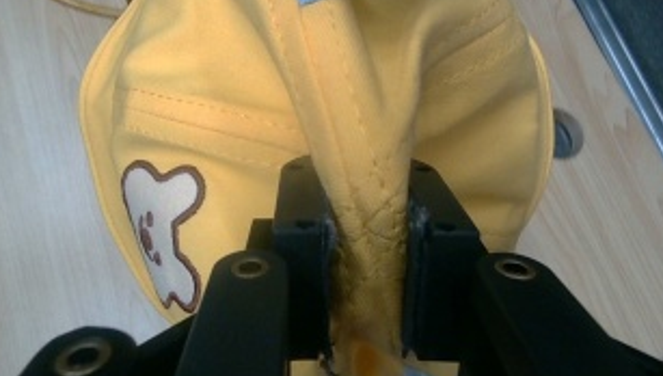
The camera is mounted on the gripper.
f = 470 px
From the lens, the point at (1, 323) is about 0.331 meters away.
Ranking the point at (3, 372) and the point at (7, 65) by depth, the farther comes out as the point at (7, 65).
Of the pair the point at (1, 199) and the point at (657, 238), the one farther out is the point at (657, 238).
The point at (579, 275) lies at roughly 0.409 meters from the camera.
